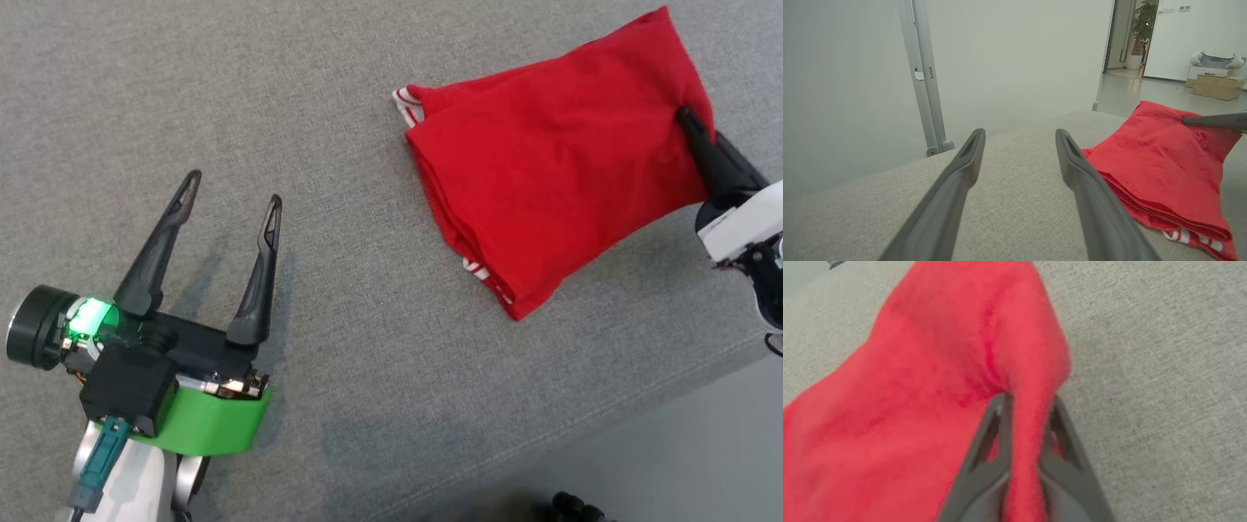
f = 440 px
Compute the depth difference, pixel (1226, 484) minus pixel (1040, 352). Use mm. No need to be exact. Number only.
60

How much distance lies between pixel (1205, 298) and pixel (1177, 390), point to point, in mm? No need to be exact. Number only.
50

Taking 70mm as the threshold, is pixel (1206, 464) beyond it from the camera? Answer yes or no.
Yes

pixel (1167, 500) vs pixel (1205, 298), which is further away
pixel (1205, 298)

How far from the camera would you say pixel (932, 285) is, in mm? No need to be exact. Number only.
130

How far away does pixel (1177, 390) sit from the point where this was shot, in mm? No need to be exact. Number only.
177

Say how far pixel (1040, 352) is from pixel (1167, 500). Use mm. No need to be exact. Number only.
92

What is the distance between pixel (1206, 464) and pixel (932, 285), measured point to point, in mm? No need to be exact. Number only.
113

